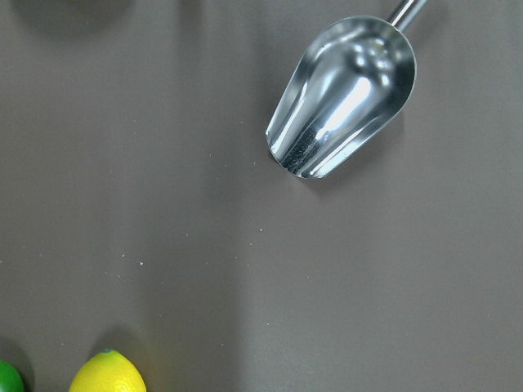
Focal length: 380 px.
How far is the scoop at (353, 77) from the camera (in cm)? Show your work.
True span ≈ 16.5 cm
Endpoints: (274, 157), (411, 20)
Span in pixels = √((411 - 274)² + (157 - 20)²) = 194 px
Distance from the camera = focal length · true span / span in pixels = 380 · 16.5 / 194 = 32.3 cm
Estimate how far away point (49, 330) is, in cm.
36.1
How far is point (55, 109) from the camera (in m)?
0.377
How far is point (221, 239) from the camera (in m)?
0.357
